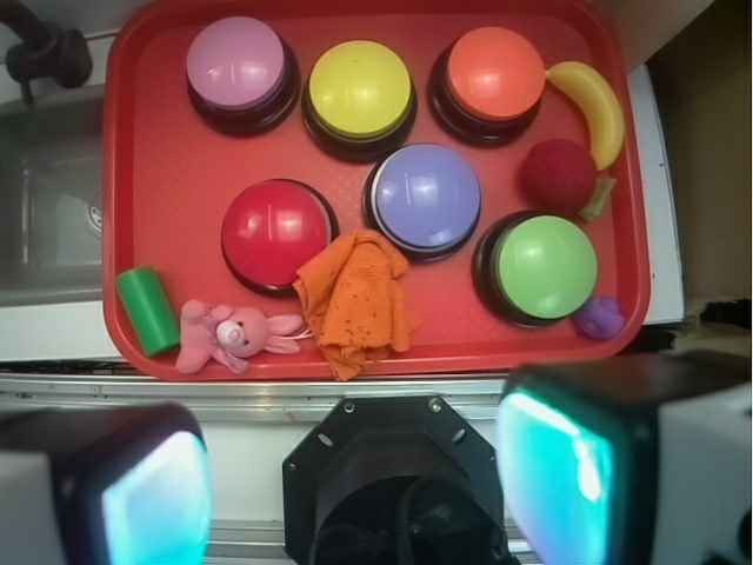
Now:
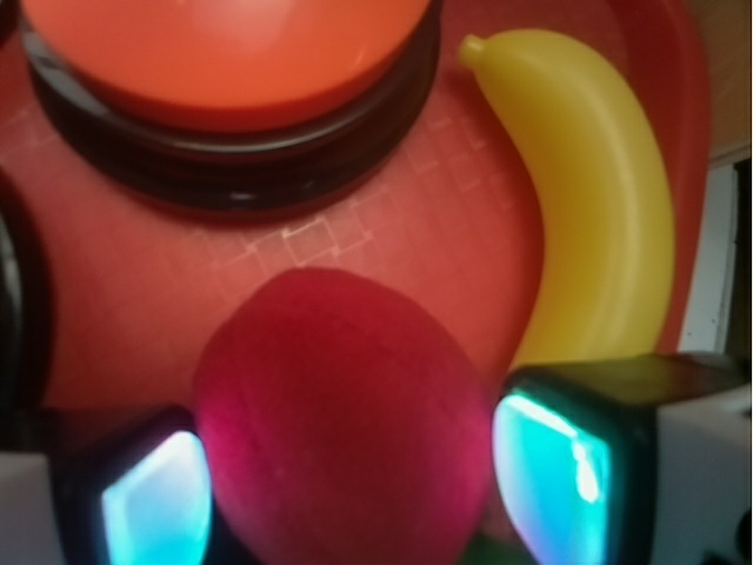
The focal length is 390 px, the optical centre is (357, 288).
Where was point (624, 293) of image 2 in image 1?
[610, 120]
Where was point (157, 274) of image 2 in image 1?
[491, 165]
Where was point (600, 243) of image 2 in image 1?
[599, 110]
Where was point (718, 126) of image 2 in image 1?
[628, 57]
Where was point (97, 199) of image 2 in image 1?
[468, 152]
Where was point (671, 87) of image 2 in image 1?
[607, 53]
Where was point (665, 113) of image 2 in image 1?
[608, 63]
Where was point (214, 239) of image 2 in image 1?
[500, 151]
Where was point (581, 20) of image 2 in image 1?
[570, 40]
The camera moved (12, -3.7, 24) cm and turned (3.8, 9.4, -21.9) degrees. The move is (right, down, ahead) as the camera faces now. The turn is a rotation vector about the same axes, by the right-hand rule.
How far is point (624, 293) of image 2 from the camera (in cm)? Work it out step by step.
In image 1: (610, 120)
Lens distortion: too large to triangulate
Estimated depth ≈ 7.2 cm
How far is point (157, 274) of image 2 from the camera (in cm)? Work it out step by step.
In image 1: (491, 165)
Lens distortion: small
Corrected for the turn = (491, 165) rotated by (-3.8, -9.4, 21.9) degrees = (451, 241)
Parallax in x = 451 − 157 = 294 px
Pixels from centre = 451 − 357 = 94 px
Depth = (focal length × move right − pixels from centre × move ahead) ÷ parallax = (390 × 12 − 94 × 24) ÷ 294 = (4680 − 2256) ÷ 294 = 2424 ÷ 294 = 8.2 cm
